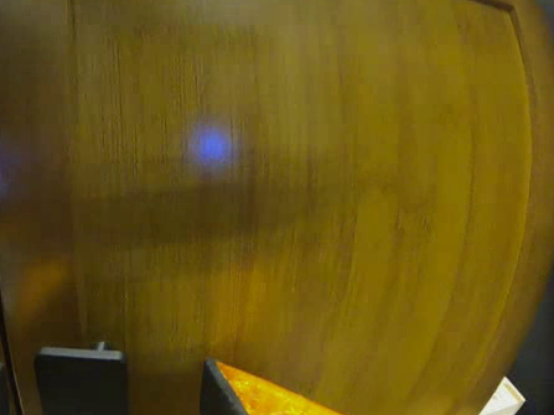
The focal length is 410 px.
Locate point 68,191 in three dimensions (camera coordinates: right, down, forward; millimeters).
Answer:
(-69, -6, 119)

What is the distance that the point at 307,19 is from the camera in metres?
0.13

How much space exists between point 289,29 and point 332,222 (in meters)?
0.08

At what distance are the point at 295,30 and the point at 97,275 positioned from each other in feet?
0.40

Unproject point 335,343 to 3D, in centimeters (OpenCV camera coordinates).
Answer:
(3.0, 6.5, 16.6)

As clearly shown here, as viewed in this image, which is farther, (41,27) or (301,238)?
(301,238)

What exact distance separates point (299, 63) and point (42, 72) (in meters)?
0.09

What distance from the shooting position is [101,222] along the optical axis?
12.5 centimetres

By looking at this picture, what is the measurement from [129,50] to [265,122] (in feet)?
0.17

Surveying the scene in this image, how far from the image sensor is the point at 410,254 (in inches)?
6.50

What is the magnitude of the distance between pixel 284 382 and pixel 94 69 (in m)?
0.16

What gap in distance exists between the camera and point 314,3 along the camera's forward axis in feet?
0.43

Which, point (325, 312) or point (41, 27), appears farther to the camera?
point (325, 312)

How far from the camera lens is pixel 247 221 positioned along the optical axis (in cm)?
14.0

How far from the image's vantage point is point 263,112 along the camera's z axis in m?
0.13

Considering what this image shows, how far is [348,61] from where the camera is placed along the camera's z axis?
0.14 meters

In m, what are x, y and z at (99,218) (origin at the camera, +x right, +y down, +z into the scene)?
(-0.060, 0.004, 0.125)

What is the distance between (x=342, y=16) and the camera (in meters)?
0.13

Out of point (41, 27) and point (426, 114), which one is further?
point (426, 114)

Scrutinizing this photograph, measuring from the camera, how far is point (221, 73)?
0.413 ft

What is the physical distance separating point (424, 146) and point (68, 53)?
0.14 meters
